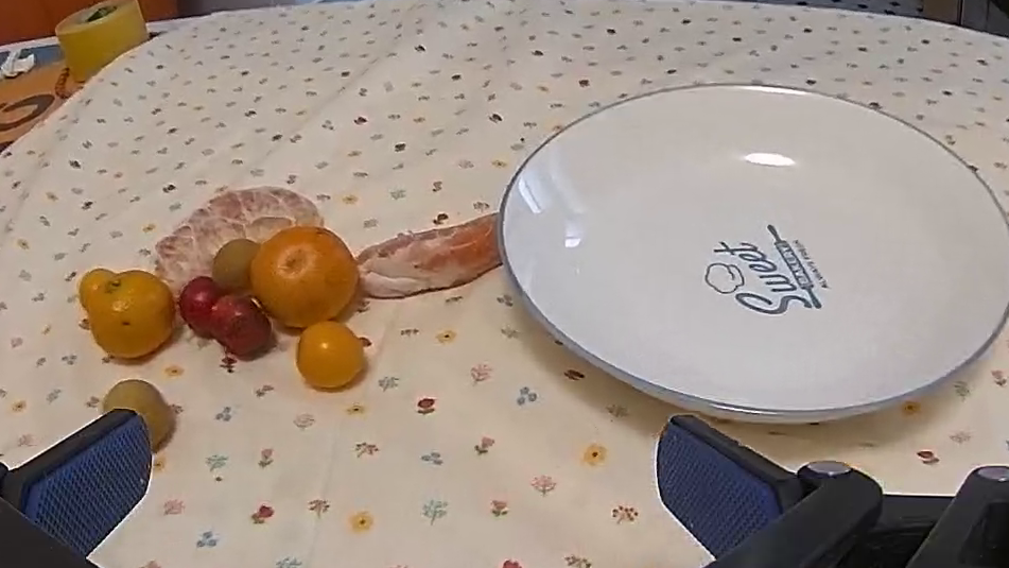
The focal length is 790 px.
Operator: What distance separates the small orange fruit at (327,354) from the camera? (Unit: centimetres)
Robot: roughly 29 cm
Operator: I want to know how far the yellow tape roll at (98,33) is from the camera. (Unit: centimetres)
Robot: roughly 64 cm
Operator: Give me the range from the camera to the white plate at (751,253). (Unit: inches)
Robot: roughly 12 in
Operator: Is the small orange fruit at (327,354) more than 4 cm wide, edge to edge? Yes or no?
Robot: no
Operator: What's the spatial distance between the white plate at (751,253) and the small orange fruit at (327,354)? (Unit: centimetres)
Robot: roughly 18 cm
